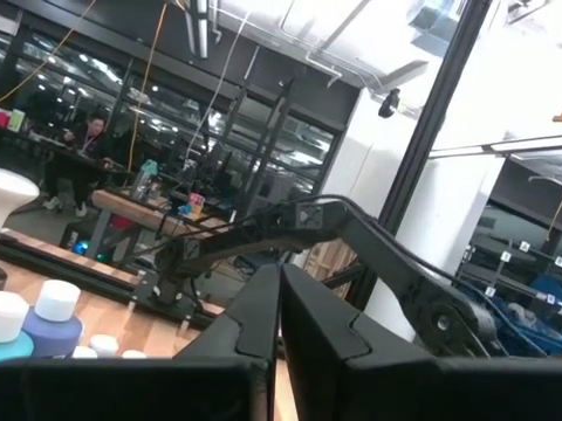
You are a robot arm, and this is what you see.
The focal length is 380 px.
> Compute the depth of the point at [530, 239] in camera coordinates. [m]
About 4.23 m.
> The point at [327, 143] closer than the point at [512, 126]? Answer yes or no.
No.
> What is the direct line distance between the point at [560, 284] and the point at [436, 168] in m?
About 1.89 m.
